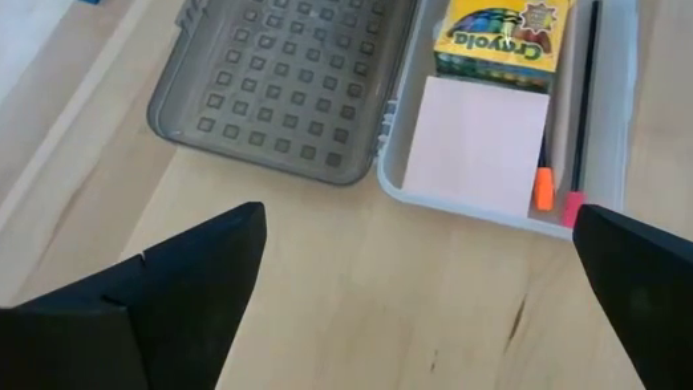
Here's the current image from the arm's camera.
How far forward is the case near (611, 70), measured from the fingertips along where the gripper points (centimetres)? 18.5 cm
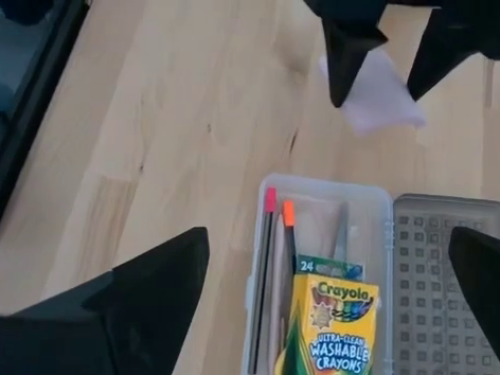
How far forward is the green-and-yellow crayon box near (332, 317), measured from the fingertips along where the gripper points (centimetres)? 13.0 cm
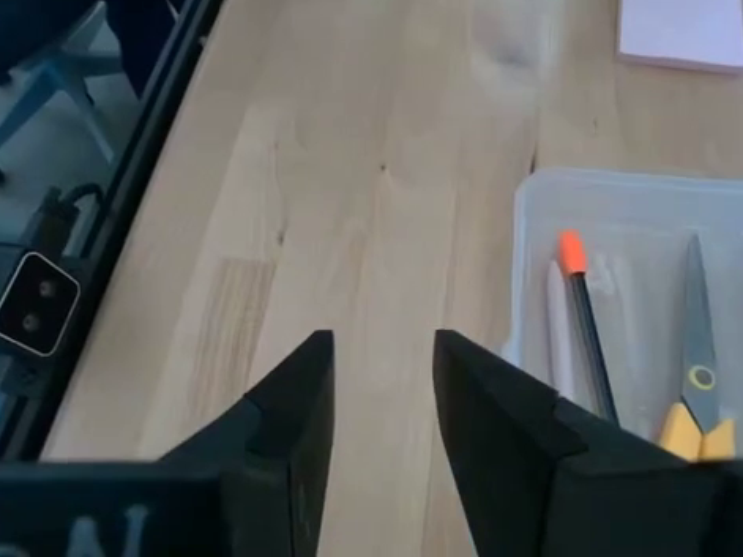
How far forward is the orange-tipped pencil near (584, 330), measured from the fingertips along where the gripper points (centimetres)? 12.4 cm
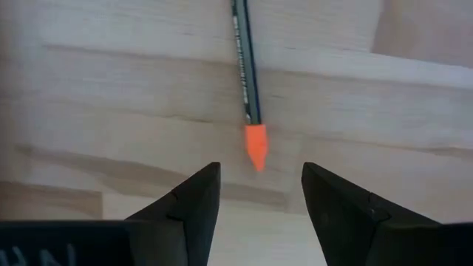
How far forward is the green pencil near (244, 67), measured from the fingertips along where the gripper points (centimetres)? 2.8 cm
